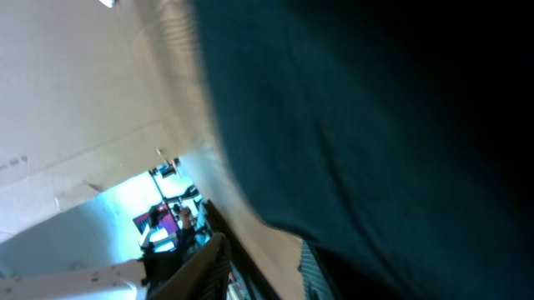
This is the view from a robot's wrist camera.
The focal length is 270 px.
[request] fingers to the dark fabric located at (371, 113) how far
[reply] 5.9 centimeters
